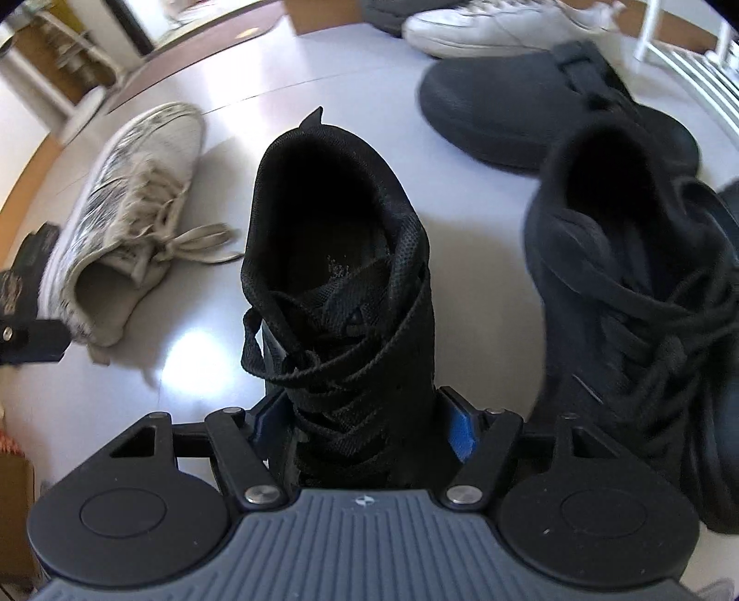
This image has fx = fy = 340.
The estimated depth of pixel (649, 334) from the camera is 8.8 centimetres.
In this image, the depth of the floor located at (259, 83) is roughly 41.5 centimetres.
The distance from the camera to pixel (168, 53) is 73.2 centimetres.
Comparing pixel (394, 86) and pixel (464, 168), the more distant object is pixel (394, 86).
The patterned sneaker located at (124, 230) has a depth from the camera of 23.9 centimetres.
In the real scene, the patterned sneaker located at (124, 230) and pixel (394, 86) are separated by 32.4 centimetres, point to point.
